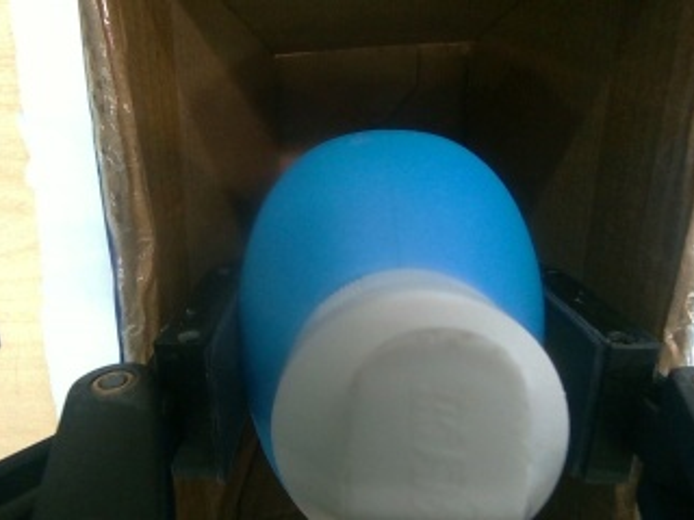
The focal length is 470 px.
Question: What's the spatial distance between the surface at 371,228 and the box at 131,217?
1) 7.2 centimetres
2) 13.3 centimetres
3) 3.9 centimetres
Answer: 3

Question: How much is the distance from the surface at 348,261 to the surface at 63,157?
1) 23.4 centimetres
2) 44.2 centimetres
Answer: 1

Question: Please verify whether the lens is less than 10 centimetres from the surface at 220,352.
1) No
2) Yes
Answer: 2

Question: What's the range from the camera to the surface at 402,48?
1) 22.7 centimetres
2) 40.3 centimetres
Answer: 1

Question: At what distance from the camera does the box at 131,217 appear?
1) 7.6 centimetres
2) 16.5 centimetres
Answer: 1

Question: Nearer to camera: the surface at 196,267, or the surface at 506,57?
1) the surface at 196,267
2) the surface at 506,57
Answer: 1

